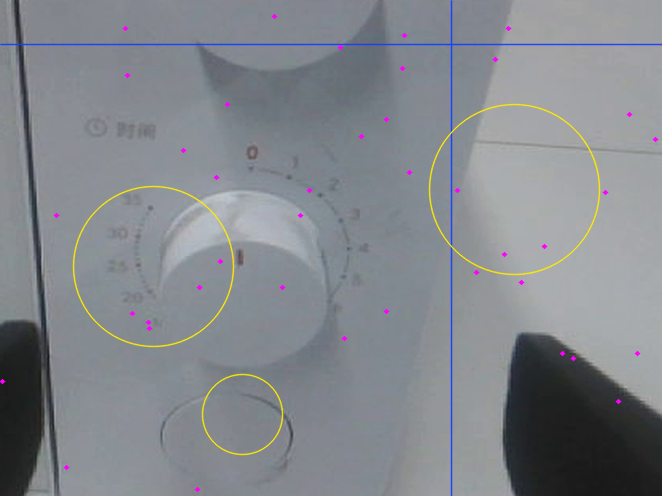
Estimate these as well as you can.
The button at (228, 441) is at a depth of 21.2cm.
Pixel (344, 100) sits 15.7cm from the camera.
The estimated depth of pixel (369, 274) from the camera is 18.5cm.
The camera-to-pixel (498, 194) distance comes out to 40.8cm.
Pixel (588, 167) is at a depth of 44.5cm.
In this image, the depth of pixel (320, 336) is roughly 19.4cm.
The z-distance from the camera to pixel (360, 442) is 21.9cm.
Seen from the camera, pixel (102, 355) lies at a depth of 19.0cm.
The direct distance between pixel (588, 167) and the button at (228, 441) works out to 30.1cm.
